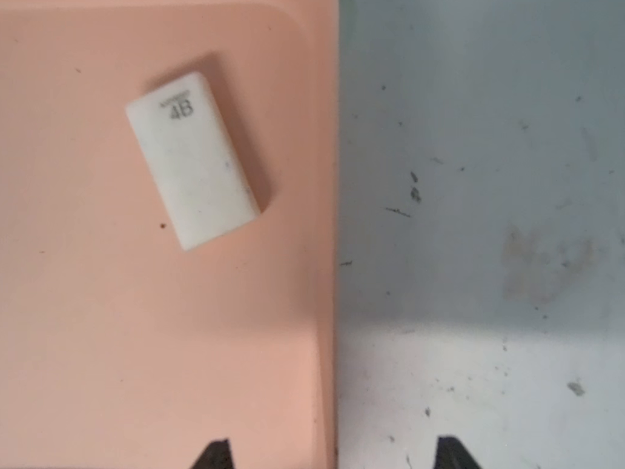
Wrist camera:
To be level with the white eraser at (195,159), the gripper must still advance 6 cm.
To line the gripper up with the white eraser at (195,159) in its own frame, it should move 4 cm to the left and 5 cm up.
